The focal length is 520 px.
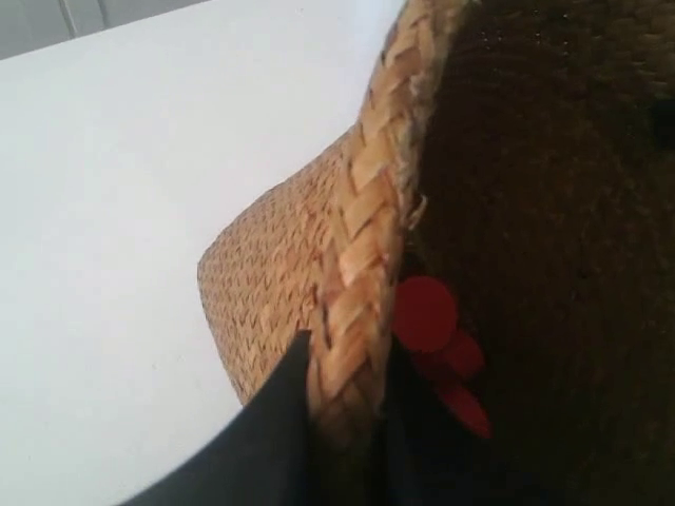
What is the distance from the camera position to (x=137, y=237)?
1.413ft

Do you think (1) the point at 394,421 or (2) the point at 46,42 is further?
(2) the point at 46,42

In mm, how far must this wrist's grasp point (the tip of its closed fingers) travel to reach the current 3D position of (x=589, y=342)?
129

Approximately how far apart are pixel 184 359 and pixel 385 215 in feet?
1.088

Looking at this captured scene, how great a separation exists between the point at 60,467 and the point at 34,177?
0.802 ft

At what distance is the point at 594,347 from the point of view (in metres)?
0.202

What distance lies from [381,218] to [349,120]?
1.511ft

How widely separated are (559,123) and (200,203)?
32.9 cm

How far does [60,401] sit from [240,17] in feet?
1.460

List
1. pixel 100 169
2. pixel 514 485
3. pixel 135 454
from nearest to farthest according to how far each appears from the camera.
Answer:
pixel 514 485 < pixel 135 454 < pixel 100 169

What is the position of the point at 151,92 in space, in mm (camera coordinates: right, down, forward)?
(-185, -138, 524)

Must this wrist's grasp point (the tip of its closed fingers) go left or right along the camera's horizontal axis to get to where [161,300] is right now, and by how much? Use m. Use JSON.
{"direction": "left", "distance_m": 0.136}

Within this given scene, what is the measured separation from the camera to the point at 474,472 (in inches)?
2.60

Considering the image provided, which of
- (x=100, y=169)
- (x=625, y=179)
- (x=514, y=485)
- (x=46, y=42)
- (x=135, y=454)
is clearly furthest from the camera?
(x=46, y=42)

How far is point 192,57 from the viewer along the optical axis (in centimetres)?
55.8

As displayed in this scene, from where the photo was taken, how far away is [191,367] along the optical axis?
0.377 m

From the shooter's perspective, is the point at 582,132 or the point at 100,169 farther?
the point at 100,169

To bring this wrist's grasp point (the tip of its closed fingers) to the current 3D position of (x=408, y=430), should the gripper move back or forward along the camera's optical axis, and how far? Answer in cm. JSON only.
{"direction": "back", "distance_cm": 4.3}

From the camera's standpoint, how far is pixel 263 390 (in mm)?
89

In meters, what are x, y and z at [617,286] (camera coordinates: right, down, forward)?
(0.108, 0.022, 0.200)

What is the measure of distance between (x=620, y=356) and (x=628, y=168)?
2.75 inches

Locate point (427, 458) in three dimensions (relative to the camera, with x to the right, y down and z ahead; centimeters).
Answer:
(1.2, 3.0, 7.0)

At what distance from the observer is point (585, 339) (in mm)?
205

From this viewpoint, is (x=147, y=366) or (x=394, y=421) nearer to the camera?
(x=394, y=421)

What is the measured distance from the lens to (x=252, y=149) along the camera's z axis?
49.8 centimetres

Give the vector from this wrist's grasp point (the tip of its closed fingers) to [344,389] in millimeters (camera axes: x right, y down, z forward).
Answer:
(0, -8, -41)

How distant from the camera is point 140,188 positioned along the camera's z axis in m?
0.458
